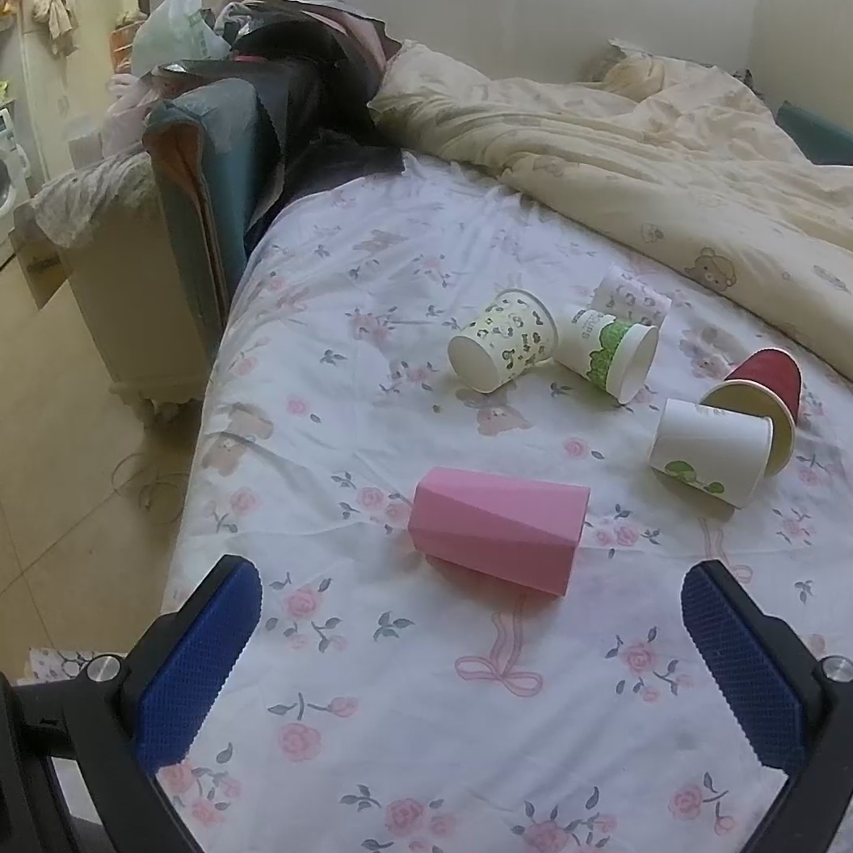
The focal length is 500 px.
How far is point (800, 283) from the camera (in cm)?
46.2
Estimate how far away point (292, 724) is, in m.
0.205
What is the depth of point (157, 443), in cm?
92.7
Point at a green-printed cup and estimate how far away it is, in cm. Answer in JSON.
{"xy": [612, 351], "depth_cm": 38.5}
